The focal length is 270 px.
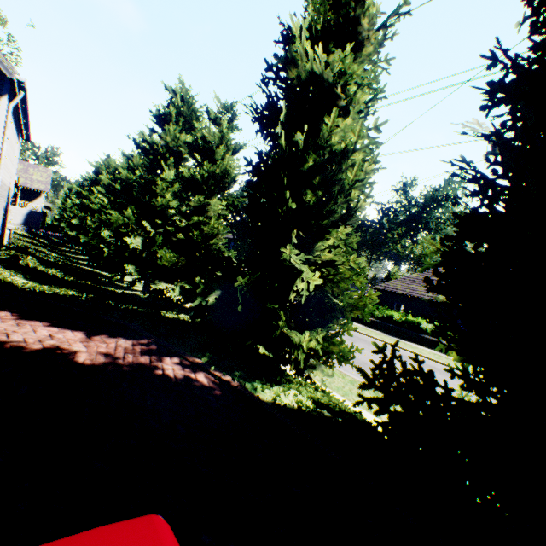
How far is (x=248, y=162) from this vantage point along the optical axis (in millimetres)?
7469

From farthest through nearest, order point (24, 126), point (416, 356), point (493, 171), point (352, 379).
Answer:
point (24, 126)
point (352, 379)
point (416, 356)
point (493, 171)

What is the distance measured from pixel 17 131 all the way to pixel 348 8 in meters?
17.1

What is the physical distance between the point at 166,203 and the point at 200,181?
16.5ft

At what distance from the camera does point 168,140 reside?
14.3 m

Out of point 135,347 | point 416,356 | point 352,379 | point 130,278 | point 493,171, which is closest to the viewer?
point 493,171

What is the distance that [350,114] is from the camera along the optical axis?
22.0 ft

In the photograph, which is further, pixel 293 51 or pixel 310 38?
pixel 310 38

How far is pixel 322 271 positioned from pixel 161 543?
214 inches

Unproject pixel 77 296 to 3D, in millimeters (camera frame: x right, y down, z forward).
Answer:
(-5984, 717, 8344)

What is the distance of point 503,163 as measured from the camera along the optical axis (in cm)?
296

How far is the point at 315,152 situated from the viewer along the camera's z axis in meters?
6.64

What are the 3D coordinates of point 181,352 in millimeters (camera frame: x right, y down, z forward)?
(-1995, 1735, 5938)

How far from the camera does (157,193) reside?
14984 millimetres

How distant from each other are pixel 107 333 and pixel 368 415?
7.46 m

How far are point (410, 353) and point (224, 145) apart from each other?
16266 millimetres

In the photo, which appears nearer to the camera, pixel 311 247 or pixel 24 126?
pixel 311 247

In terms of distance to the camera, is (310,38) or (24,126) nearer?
(310,38)

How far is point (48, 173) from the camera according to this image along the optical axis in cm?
4788

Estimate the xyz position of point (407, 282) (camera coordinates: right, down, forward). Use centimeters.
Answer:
(1269, 93, 2578)

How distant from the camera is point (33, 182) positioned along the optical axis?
1759 inches

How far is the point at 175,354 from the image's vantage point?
5.89m

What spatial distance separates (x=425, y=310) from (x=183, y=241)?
21.3 m
